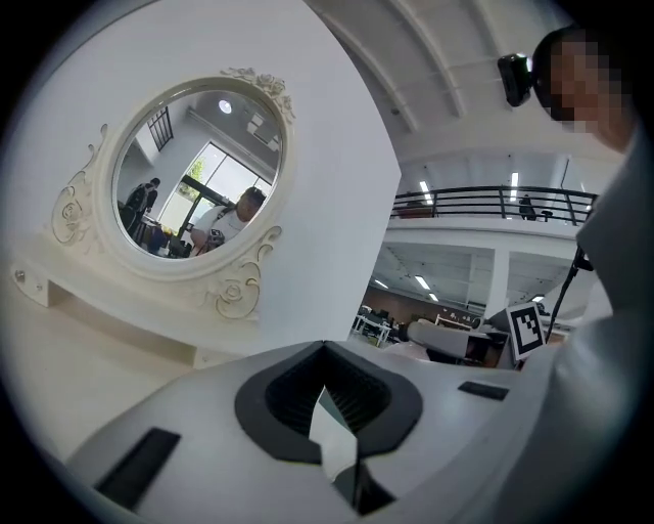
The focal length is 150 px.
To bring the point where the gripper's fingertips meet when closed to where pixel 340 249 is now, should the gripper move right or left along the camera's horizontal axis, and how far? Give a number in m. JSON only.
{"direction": "right", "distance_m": 0.054}

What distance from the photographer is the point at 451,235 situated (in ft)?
6.88

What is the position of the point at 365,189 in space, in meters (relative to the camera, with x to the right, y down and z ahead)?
(0.201, -0.375, 0.756)

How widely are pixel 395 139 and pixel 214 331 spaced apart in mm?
5629

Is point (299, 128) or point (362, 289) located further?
point (362, 289)

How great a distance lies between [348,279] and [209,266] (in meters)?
0.58

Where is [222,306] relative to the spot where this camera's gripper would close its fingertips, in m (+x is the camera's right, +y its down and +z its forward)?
(-0.296, 0.072, 0.259)

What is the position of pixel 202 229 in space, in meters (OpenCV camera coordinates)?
(-0.331, -0.084, 0.343)

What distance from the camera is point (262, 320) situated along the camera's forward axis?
492mm

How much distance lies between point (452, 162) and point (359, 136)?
13.760 feet

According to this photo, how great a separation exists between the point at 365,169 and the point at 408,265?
3928 mm

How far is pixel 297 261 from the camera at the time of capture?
22.09 inches

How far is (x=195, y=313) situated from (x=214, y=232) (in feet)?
0.73

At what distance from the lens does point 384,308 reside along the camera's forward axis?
6109 mm

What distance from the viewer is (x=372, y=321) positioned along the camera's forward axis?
5.39 meters

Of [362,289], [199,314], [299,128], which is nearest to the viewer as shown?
[199,314]

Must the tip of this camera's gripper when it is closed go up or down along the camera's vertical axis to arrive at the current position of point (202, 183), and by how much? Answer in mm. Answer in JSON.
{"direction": "up", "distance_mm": 268}

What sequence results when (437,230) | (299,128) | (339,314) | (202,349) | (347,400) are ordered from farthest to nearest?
(437,230) → (339,314) → (299,128) → (202,349) → (347,400)

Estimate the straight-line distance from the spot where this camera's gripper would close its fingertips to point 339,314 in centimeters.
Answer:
66.7

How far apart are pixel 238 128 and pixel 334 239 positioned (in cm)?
54.5

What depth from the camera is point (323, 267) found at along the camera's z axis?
0.64 m

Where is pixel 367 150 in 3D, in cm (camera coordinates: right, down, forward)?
(22.5, -61.3, 73.9)

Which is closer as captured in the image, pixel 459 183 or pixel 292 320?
pixel 292 320

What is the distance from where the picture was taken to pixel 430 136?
2972 millimetres

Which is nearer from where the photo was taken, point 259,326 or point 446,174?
point 259,326

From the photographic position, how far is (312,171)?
544 mm

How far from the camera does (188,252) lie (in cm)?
31.8
